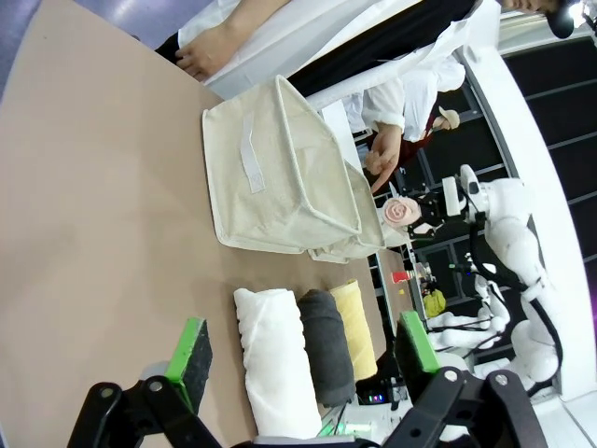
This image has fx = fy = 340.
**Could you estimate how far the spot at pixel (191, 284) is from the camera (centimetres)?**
About 37 centimetres.

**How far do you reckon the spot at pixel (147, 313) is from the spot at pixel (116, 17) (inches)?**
About 64 inches.

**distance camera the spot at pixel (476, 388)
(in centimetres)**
About 9 centimetres.

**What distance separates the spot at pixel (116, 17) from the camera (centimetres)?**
About 124 centimetres.

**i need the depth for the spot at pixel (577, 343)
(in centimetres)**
About 277 centimetres.

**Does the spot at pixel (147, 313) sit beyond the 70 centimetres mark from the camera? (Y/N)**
N.

